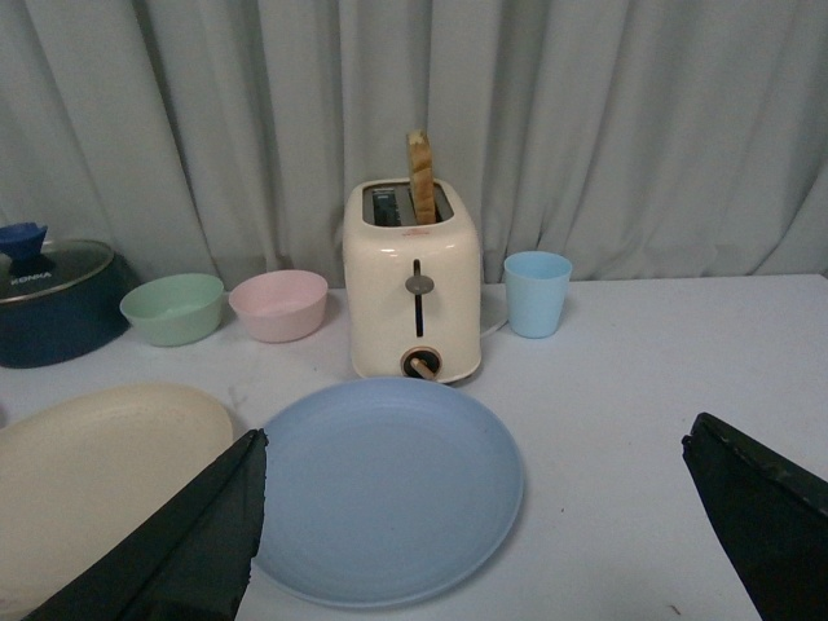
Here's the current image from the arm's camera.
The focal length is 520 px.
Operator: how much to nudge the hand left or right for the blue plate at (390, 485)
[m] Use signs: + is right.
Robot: -0.029
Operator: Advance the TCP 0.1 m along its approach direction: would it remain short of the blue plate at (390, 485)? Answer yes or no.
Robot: Yes.
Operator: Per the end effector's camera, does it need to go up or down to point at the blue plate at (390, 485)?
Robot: down
